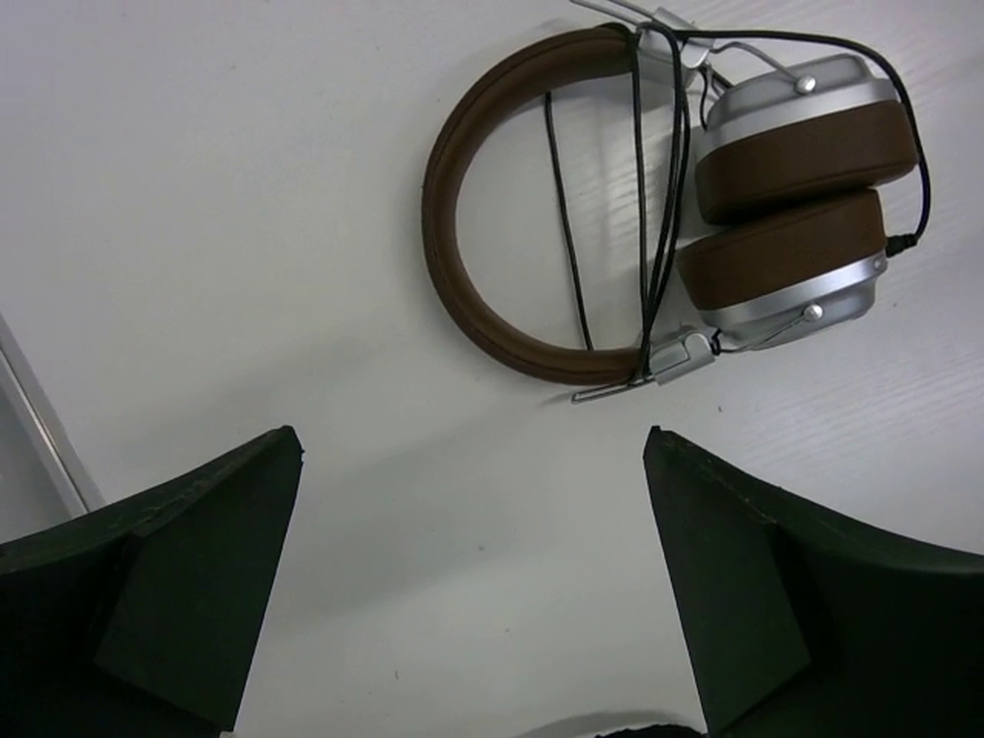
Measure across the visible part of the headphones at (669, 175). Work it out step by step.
Actual span: about 18.6 cm
Edge pixels: (427, 255), (907, 97)
Span in pixels = sqrt((907 - 427)^2 + (255 - 97)^2) = 505 px
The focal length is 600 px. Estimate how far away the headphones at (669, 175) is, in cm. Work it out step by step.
Distance = focal length * actual span / span in pixels = 600 * 18.6 / 505 = 22.1 cm
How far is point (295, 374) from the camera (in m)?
0.293
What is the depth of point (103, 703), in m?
0.077
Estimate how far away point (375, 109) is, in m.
0.272
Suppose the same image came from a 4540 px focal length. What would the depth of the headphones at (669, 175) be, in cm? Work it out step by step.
Distance = focal length * actual span / span in pixels = 4540 * 18.6 / 505 = 167.2 cm
